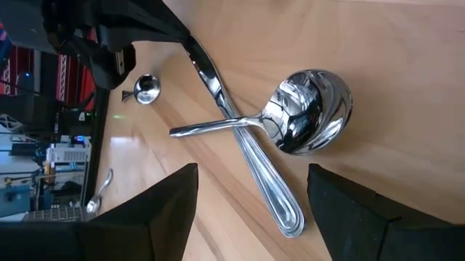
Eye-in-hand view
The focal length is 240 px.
According to the wrist camera, the spoon @ (302, 119) sits relative to the claw's center line at 2.8 centimeters up.
The spoon @ (302, 119) lies at roughly 9.5 centimeters from the camera.
